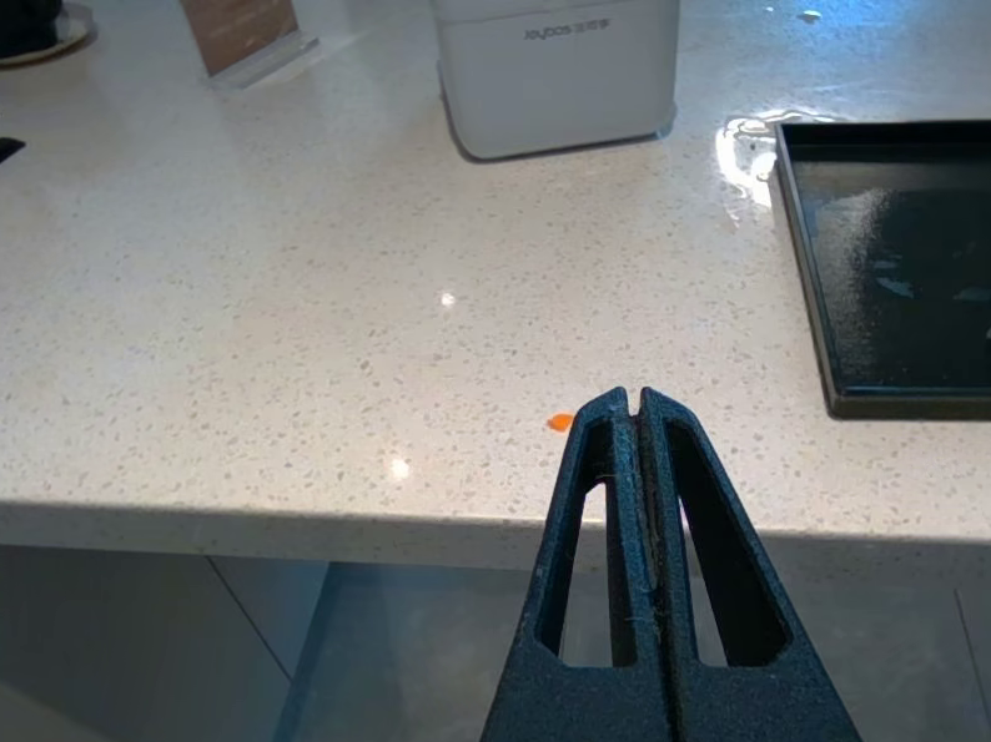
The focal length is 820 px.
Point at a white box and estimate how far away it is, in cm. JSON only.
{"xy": [554, 64], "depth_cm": 47.8}
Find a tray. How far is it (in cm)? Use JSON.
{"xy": [947, 338], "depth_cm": 39.6}
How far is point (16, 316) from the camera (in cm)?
44.0
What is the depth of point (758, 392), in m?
0.376
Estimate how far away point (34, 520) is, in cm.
36.4
